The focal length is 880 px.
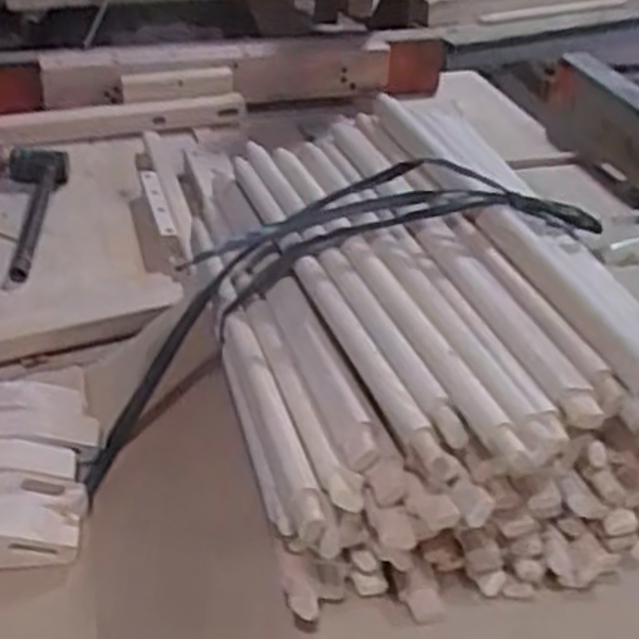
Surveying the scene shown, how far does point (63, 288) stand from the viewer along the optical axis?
98.9cm

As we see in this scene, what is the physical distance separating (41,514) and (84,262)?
43.4 cm

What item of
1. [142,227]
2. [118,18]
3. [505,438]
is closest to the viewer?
[505,438]

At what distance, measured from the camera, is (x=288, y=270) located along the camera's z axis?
2.149 ft

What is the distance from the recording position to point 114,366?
87.1 cm

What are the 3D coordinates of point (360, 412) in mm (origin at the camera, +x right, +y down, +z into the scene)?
(24, 56, 523)

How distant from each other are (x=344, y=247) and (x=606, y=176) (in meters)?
0.877

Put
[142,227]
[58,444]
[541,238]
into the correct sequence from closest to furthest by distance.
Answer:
[541,238] < [58,444] < [142,227]

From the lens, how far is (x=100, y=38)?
54.49 inches

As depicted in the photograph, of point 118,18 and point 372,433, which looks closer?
point 372,433

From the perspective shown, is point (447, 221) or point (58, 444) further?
point (58, 444)

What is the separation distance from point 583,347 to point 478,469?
0.114 meters

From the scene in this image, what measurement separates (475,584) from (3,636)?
1.166ft

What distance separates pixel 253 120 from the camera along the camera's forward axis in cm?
135.2

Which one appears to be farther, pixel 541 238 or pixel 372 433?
pixel 541 238

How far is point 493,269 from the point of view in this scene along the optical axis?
0.631m

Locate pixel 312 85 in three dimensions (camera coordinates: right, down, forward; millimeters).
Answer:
(-12, -376, 1433)

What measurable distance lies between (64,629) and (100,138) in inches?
30.93

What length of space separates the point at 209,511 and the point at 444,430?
0.740 feet

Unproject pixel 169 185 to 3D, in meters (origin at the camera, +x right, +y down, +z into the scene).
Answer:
(-0.193, -0.172, 1.130)

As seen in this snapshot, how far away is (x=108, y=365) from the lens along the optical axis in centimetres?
87.4

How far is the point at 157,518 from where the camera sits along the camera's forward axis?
26.83 inches

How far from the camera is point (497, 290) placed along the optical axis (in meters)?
0.604
